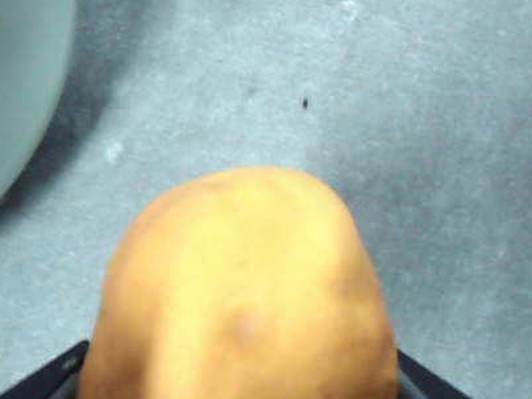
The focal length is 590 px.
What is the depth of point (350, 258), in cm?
9.6
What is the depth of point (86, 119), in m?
0.269
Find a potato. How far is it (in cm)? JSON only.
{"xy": [236, 362], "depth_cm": 8.5}
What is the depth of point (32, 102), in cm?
22.3
